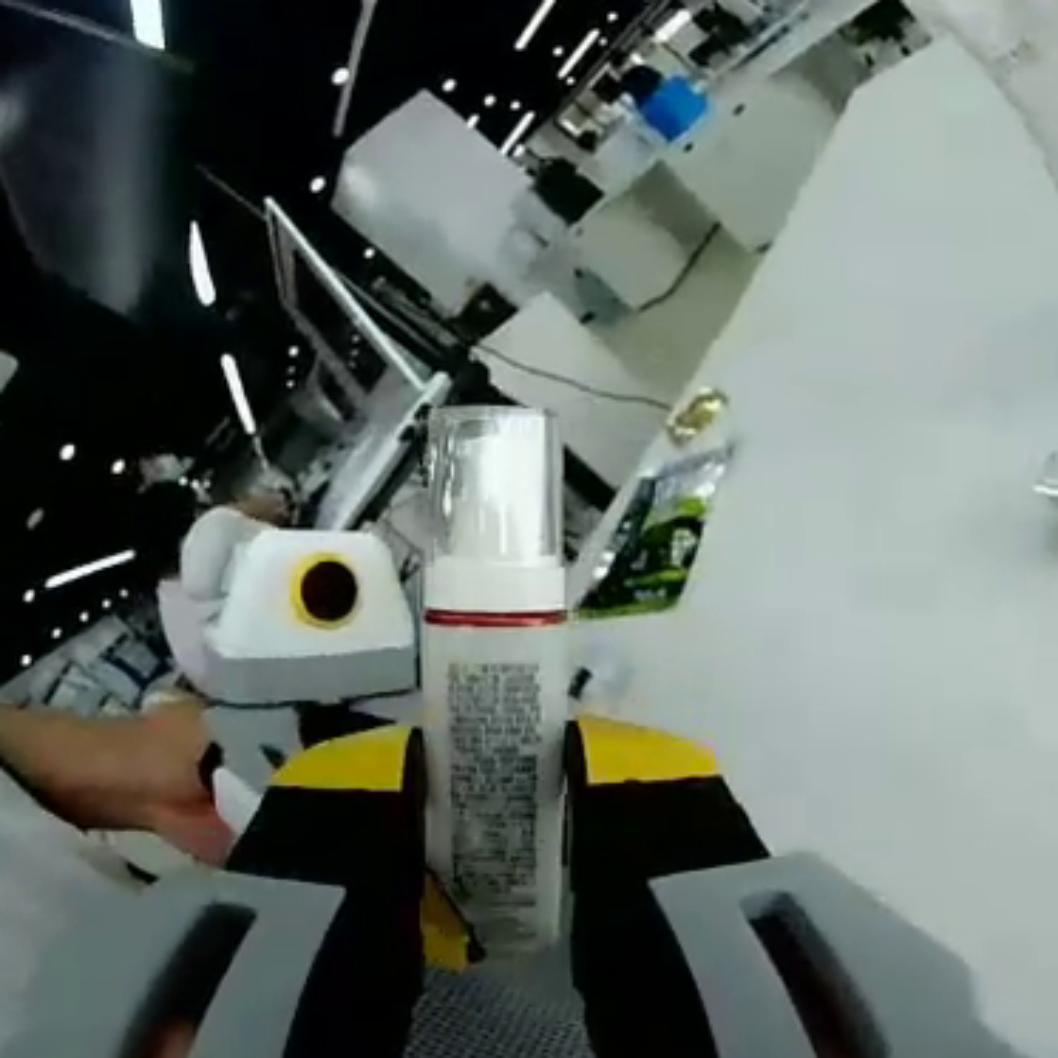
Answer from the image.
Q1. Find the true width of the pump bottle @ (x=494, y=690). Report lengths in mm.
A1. About 26 millimeters

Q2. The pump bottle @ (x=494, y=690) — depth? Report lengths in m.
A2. About 0.10 meters

